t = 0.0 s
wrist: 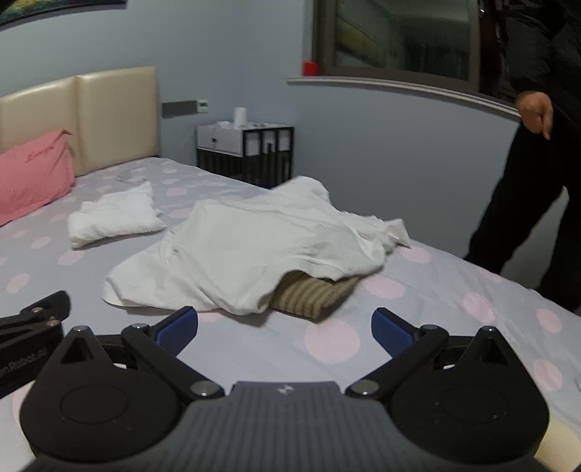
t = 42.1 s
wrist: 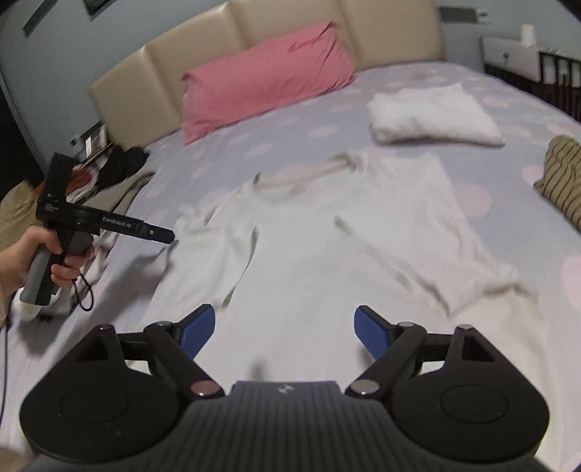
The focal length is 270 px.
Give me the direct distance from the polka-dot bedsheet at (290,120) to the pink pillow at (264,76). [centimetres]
33.2 cm
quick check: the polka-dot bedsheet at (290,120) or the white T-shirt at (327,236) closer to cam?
the white T-shirt
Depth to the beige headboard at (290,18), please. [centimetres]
84.5 cm
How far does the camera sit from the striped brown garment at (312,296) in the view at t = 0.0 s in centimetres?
34.8 cm
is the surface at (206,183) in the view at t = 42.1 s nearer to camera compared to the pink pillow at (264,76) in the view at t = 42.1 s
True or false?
true
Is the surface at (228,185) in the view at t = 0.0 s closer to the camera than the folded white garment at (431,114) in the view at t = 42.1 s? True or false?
false
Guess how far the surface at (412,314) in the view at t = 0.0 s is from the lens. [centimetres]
36.5 cm
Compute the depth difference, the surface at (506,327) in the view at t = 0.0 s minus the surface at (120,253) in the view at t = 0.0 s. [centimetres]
-12.0 cm
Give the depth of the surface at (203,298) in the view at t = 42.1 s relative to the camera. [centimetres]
29.5 cm
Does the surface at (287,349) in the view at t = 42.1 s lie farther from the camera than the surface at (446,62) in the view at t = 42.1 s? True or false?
false
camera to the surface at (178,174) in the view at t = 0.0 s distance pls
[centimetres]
94.3 cm
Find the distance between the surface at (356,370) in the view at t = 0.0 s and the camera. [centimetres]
27.7 cm
